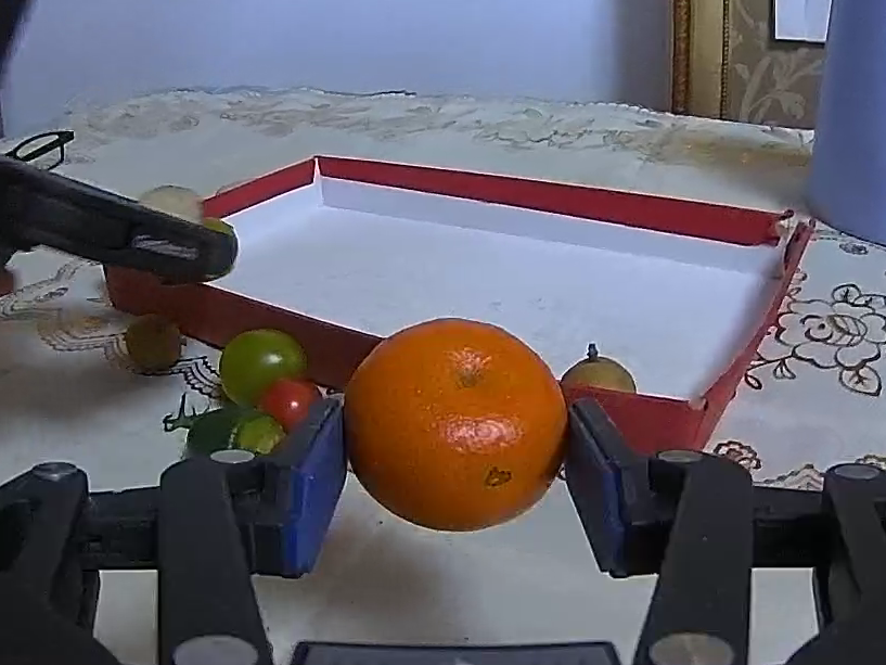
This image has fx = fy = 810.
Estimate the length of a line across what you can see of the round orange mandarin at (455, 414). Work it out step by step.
True size ≈ 3.5 cm
Endpoints: (446, 319), (467, 532)
Apparent size = √((467 - 446)² + (532 - 319)²) = 214 px
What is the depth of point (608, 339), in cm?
35.7
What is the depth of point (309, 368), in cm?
31.8
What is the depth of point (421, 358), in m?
0.127
